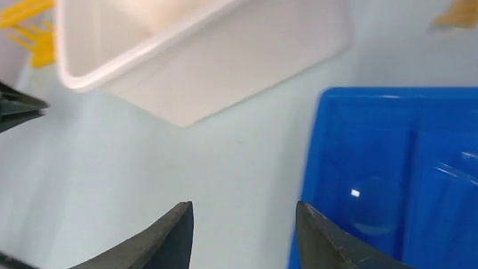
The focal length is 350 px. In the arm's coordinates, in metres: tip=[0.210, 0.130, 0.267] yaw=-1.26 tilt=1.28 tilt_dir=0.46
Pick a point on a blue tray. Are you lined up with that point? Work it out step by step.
Blue tray: at (314, 175)
Spot straight below the gripper: (353, 259)
Error right in the image ≈ -0.013 m
Error up in the image ≈ 0.068 m
Image right, in the arm's axes = (cos(yaw), sin(yaw)) = (cos(-1.26), sin(-1.26)) = (0.306, -0.952)
Image up, in the arm's axes = (-sin(yaw), cos(yaw)) = (0.952, 0.306)
Move = error right × image right + error up × image up = -0.013 × (0.306, -0.952) + 0.068 × (0.952, 0.306) = (0.061, 0.033) m
Target = tip + move = (0.210, 0.130) + (0.061, 0.033) = (0.271, 0.163) m
Length of the move = √(0.061² + 0.033²) = 0.069 m
Lined up (within 0.02 m)? 0.069 ≥ 0.02, so no
